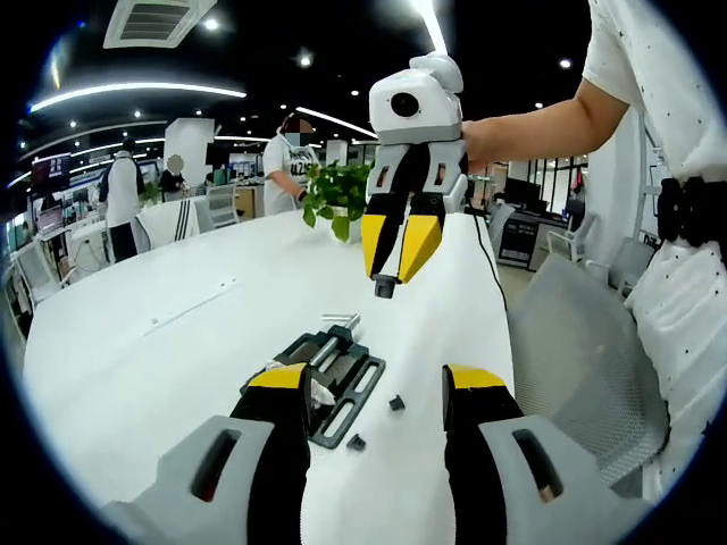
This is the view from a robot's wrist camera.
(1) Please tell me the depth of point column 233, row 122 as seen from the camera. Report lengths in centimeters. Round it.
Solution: 435 centimeters.
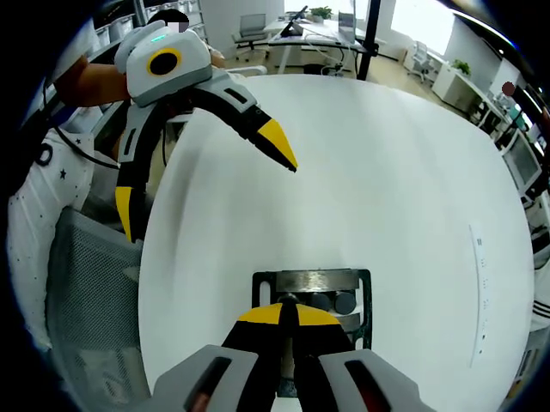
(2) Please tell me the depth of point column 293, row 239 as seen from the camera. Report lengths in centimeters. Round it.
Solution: 22 centimeters.
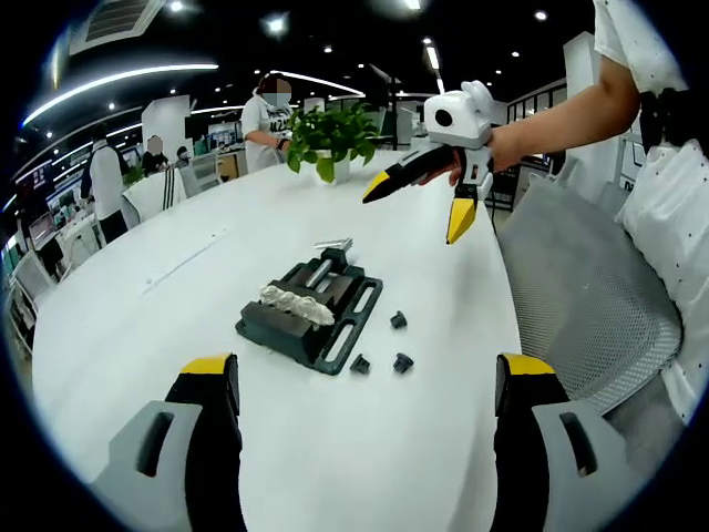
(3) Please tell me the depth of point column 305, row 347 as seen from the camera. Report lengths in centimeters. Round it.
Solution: 20 centimeters.
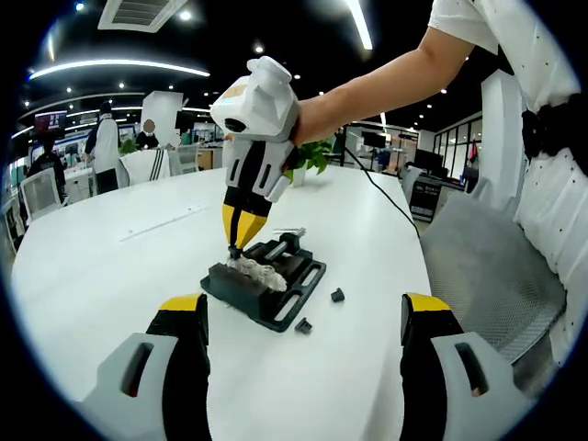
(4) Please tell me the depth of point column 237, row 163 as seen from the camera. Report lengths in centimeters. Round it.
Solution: 21 centimeters.
